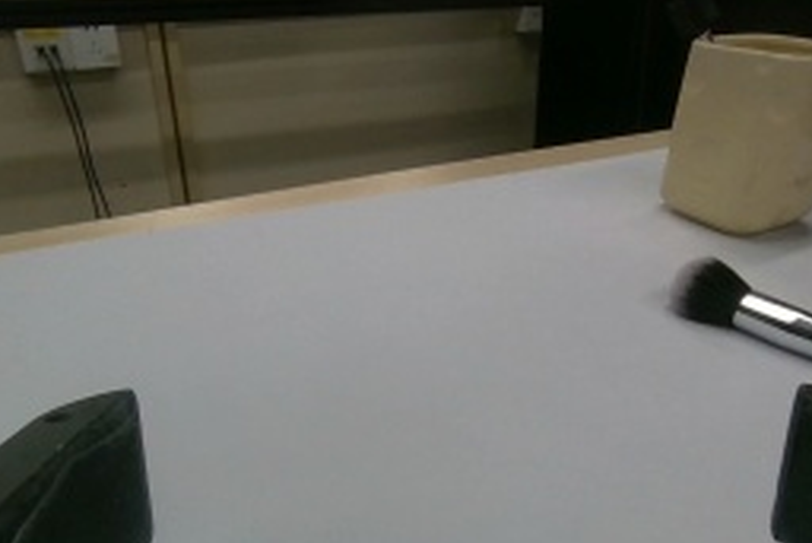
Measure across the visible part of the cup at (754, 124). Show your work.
Actual span ≈ 13.4 cm
Endpoints: (720, 229), (784, 37)
Apparent span = √((784 - 720)² + (229 - 37)²) = 202 px
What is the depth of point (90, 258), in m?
0.40
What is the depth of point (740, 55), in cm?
40.0
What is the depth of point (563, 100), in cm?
144.0
